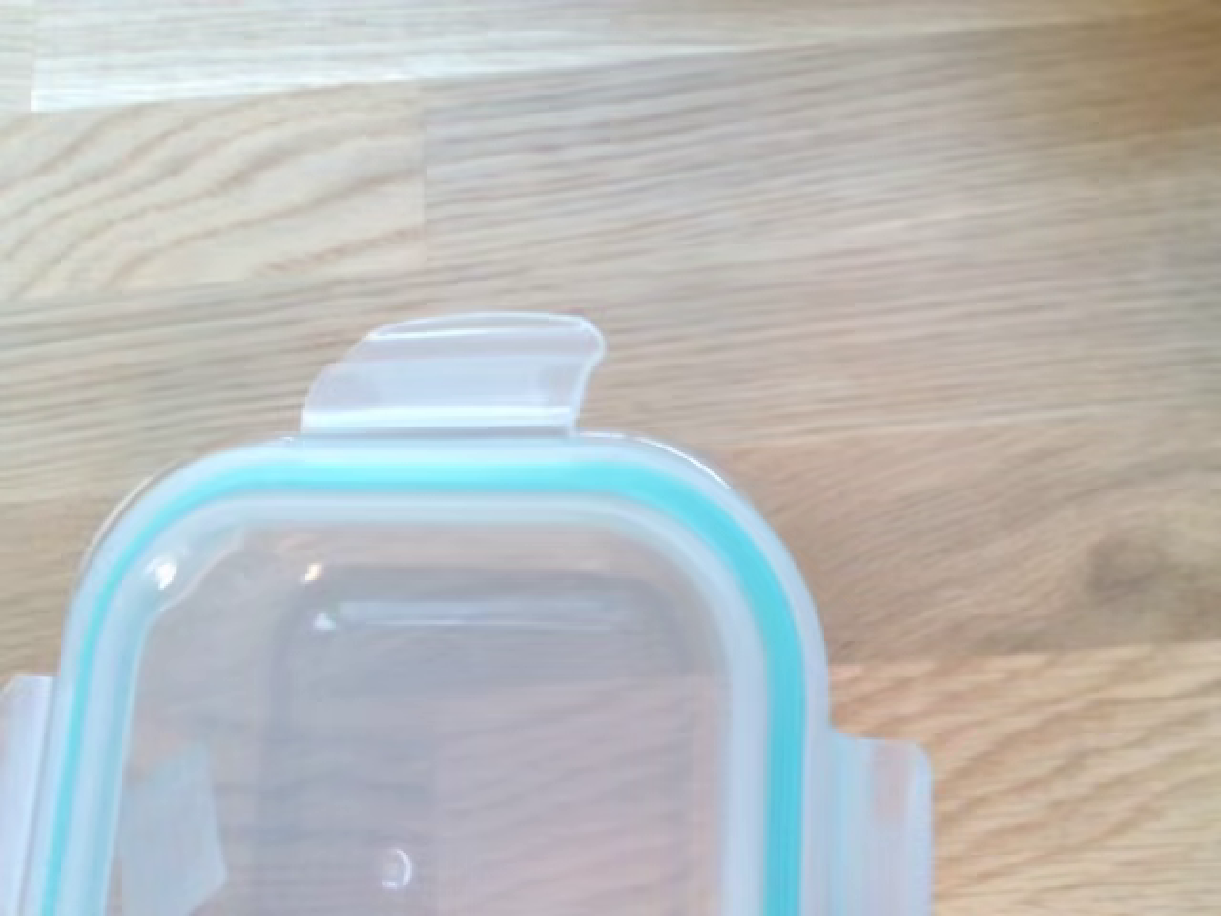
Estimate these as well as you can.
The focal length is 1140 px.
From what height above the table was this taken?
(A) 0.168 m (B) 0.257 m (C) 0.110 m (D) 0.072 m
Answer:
(B)
